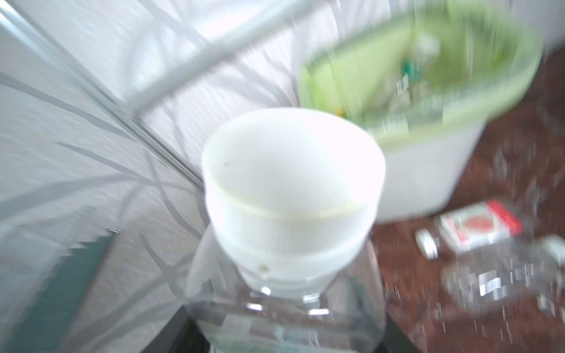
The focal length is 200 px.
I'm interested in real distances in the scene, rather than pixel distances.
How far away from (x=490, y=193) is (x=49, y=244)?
30.97 inches

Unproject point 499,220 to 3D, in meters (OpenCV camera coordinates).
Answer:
(0.366, 0.071, 0.333)

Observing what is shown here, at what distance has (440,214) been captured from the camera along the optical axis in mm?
415

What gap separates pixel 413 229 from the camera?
1.380 ft

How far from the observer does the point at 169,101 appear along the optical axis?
51.2 cm

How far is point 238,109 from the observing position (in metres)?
0.560

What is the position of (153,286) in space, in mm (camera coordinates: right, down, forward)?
(-283, 230, 438)

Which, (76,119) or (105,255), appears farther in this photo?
(76,119)

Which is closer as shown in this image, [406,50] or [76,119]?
[406,50]

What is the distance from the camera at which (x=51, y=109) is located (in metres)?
0.383

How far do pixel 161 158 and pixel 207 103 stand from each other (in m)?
0.213

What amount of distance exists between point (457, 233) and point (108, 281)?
0.637 metres

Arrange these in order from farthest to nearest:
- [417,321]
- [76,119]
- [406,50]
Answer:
[76,119] → [406,50] → [417,321]

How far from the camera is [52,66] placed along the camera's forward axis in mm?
402

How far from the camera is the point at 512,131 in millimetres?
449

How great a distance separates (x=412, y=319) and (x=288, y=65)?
1.842 feet

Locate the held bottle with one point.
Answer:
(287, 214)

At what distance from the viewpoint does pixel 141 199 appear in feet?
1.602
